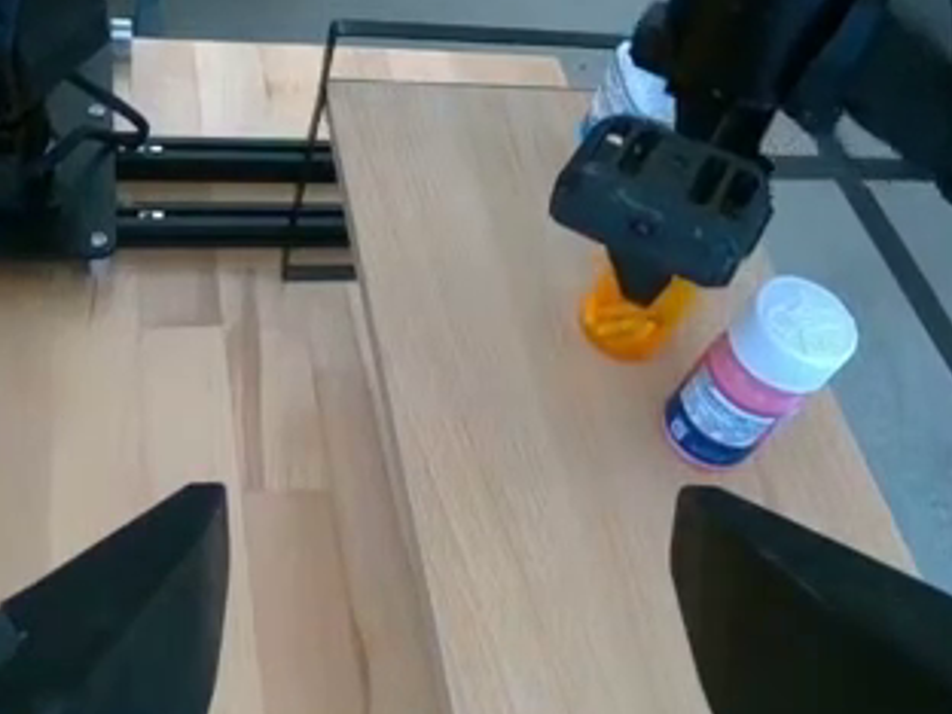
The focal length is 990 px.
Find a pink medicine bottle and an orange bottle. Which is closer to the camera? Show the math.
Pink medicine bottle: at (770, 361), depth ≈ 33.7 cm
Orange bottle: at (630, 331), depth ≈ 40.5 cm
Depths: 33.7 < 40.5
Closer: pink medicine bottle
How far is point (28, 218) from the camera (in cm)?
55.3
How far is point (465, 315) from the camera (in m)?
0.409
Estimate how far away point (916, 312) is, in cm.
171.6
